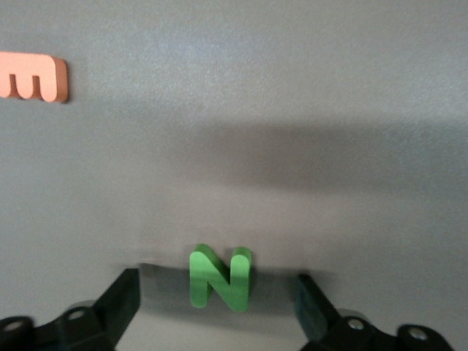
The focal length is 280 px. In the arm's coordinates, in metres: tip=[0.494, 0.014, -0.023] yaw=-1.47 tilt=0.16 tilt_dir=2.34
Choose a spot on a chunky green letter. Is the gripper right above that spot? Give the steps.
Chunky green letter: at (220, 278)
Spot straight below the gripper: (218, 285)
Error right in the image ≈ 0.006 m
Error up in the image ≈ 0.018 m
Image right, in the arm's axes = (cos(yaw), sin(yaw)) = (cos(-1.47), sin(-1.47)) = (0.101, -0.995)
Image up, in the arm's axes = (-sin(yaw), cos(yaw)) = (0.995, 0.101)
Move = error right · image right + error up · image up = 0.006 · (0.101, -0.995) + 0.018 · (0.995, 0.101) = (0.019, -0.004) m
Goal = tip + move = (0.494, 0.014) + (0.019, -0.004) = (0.513, 0.010) m
Distance to move = √(0.019² + (-0.004)²) = 0.019 m
Lined up (within 0.02 m)? 0.019 < 0.02, so yes
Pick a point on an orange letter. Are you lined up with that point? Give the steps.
Orange letter: at (33, 77)
Spot straight below the gripper: (218, 285)
Error right in the image ≈ -0.079 m
Error up in the image ≈ 0.115 m
Image right, in the arm's axes = (cos(yaw), sin(yaw)) = (cos(-1.47), sin(-1.47)) = (0.101, -0.995)
Image up, in the arm's axes = (-sin(yaw), cos(yaw)) = (0.995, 0.101)
Move = error right · image right + error up · image up = -0.079 · (0.101, -0.995) + 0.115 · (0.995, 0.101) = (0.106, 0.090) m
Goal = tip + move = (0.494, 0.014) + (0.106, 0.090) = (0.600, 0.104) m
Distance to move = √(0.106² + 0.090²) = 0.139 m
Lined up (within 0.02 m)? 0.139 ≥ 0.02, so no
